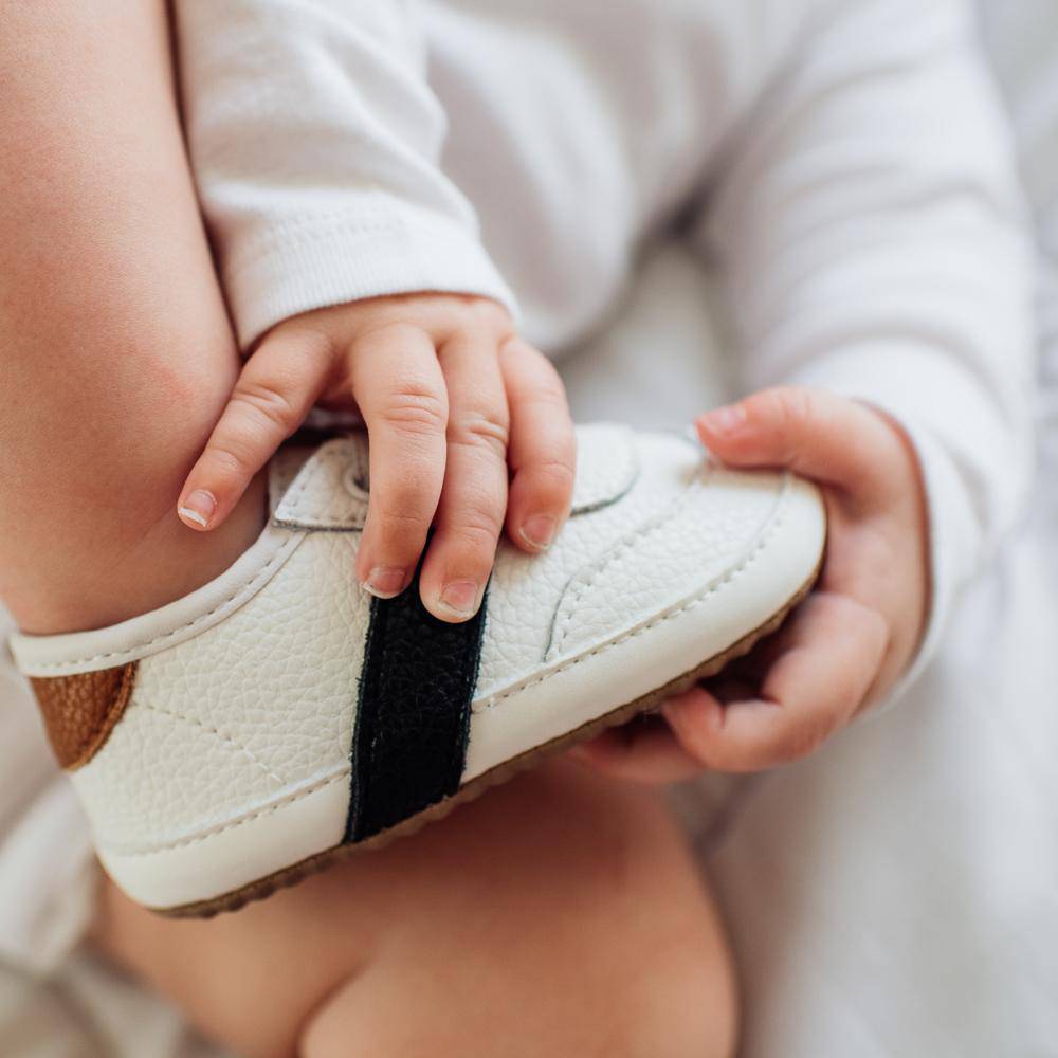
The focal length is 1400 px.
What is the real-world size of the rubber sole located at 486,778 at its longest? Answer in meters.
Approximately 0.112 m.

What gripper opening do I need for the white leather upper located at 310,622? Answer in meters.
Approximately 0.054 m.

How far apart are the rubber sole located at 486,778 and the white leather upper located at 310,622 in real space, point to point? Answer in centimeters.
Approximately 3.6 cm.

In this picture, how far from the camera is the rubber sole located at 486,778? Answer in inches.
Approximately 8.5 in.

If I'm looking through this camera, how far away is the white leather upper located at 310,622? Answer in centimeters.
Approximately 20.9 cm.

